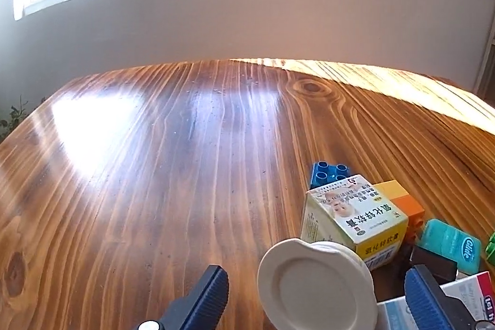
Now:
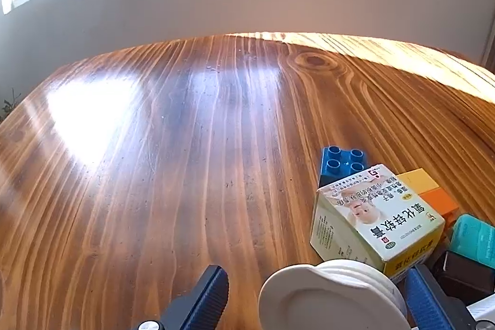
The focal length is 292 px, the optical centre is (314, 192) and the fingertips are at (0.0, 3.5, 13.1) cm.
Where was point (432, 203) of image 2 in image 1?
[401, 206]
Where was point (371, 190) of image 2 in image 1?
[349, 193]
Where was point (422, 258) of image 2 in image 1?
[392, 249]
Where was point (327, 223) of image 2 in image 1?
[313, 219]
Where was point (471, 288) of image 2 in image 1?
[434, 276]
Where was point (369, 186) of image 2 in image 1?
[348, 190]
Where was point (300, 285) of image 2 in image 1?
[291, 255]
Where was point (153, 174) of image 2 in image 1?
[168, 179]
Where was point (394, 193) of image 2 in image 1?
[367, 196]
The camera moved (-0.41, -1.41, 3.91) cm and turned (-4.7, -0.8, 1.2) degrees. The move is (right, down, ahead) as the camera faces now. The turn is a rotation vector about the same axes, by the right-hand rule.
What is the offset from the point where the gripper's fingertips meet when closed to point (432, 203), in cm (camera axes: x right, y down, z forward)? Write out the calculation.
Same point in image 1: (401, 206)
Lens distortion: too large to triangulate
Depth by eye ≈ 15.9 cm
Right of the camera ≈ 6.8 cm
Down from the camera ≈ 0.6 cm
From the fingertips = (right, down, depth) - fingertips = (6.8, 0.6, 15.9) - (0.0, 3.5, 13.1) = (6.8, -2.9, 2.8) cm
Between the fingers? no
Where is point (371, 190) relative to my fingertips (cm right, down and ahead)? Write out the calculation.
Same point in image 1: (349, 193)
Lens distortion: small
Without the rotation = (349, 193) rotated by (4.7, 0.8, -1.2) degrees = (353, 168)
Shift in y = 168 - 190 = -22 px
Pixels from centre = 168 - 192 = -24 px
Depth = (focal length * move down - pixels from centre * move ahead) / shift = (292 * (-1.41) - (-24) * 3.91) / (-22) = (-411.72 - (-93.84)) / (-22) = -317.88 / (-22) = 14.4 cm
Right of the camera = (x - centre x) * depth / focal length = (371 - 314) * 14.4 / 292 = 2.8 cm
Down from the camera = (y - centre y) * depth / focal length = (190 - 192) * 14.4 / 292 = -0.1 cm
From the fingertips = (right, down, depth) - fingertips = (2.8, -0.1, 14.4) - (0.0, 3.5, 13.1) = (2.8, -3.6, 1.3) cm
Between the fingers? no
